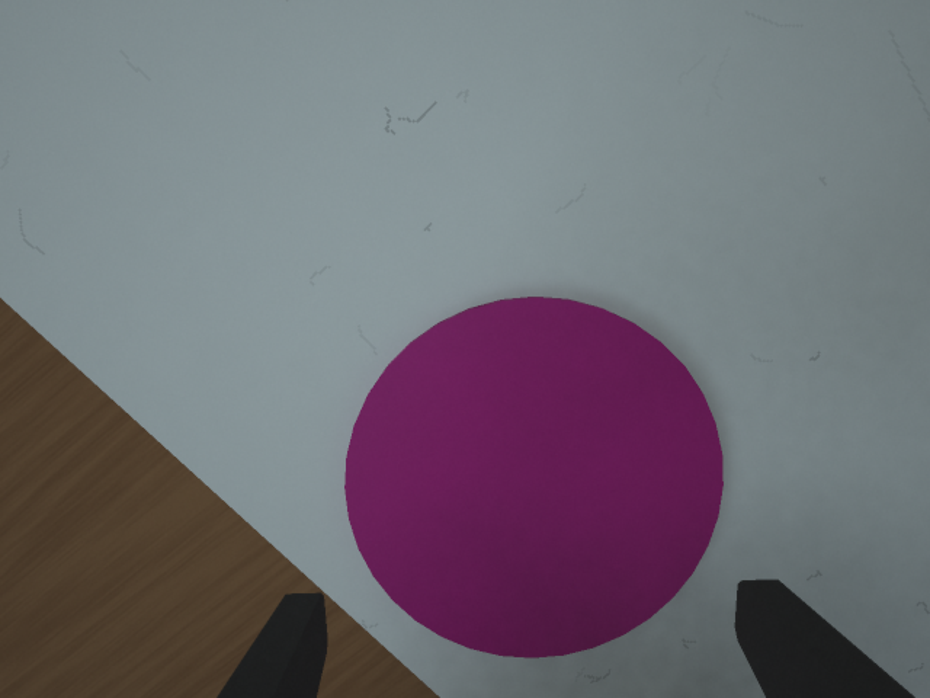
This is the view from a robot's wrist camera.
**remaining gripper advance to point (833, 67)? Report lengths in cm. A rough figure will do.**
7 cm.

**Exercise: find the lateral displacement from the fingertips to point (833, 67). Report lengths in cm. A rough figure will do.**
8 cm right.

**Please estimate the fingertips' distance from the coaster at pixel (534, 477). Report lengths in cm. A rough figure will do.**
6 cm.

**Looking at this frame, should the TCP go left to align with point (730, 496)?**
Nope.

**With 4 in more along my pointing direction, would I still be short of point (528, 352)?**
Nope.

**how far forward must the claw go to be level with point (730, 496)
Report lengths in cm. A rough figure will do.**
7 cm.

